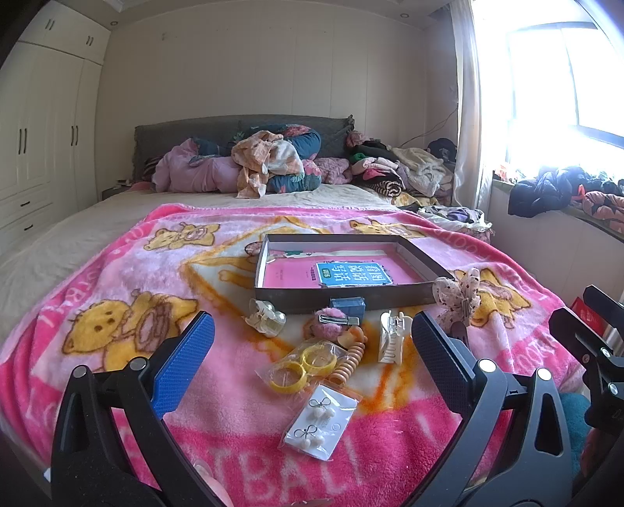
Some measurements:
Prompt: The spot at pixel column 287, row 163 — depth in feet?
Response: ~4.2 feet.

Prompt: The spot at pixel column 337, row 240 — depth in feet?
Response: ~1.7 feet.

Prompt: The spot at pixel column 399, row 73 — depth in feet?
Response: ~6.7 feet.

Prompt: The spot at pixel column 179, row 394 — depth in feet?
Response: ~0.2 feet.

